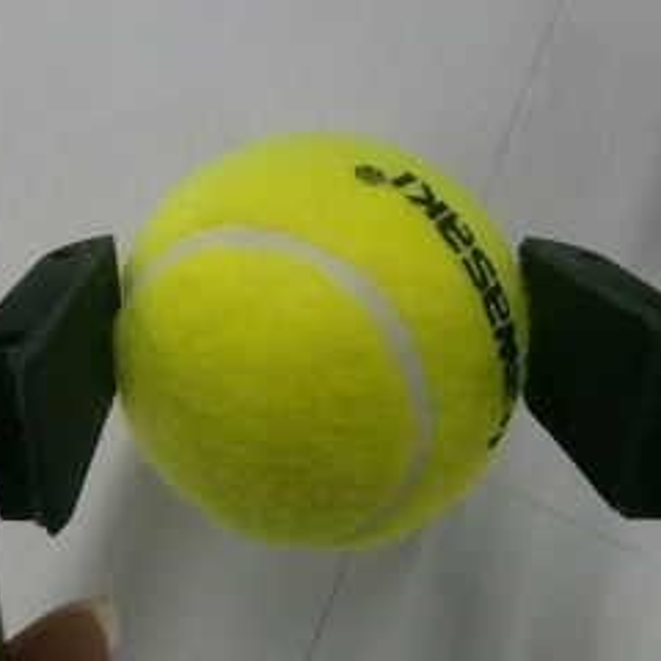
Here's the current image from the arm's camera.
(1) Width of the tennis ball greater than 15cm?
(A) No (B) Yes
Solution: A
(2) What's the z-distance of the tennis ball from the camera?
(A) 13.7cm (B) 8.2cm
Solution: B
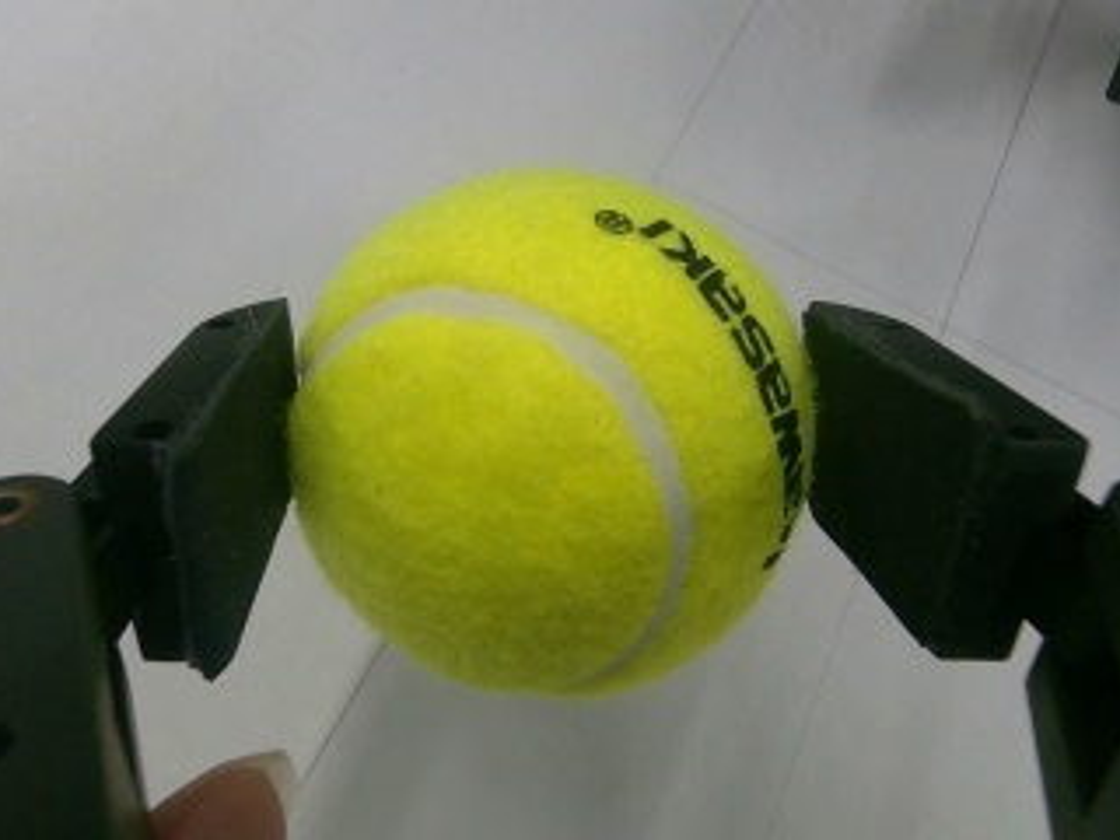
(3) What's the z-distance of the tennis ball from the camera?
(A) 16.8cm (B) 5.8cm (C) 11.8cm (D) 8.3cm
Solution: D
